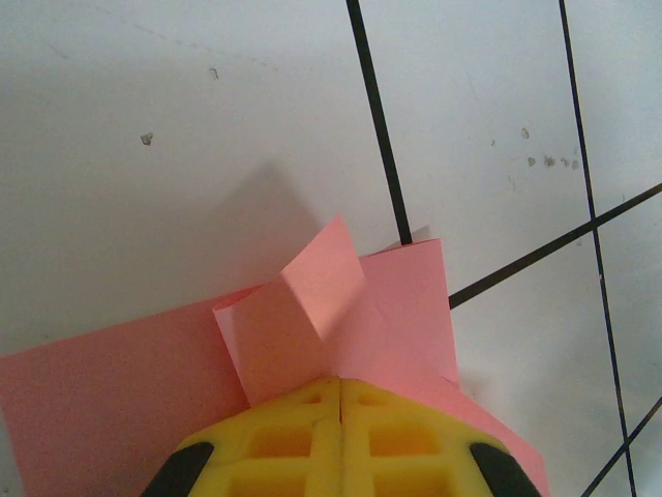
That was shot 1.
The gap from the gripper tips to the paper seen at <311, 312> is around 2cm.
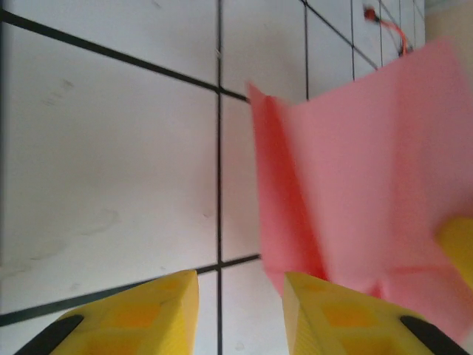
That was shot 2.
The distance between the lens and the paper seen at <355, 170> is 14cm.
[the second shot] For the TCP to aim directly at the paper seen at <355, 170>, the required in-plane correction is 6cm to the right and 1cm up.
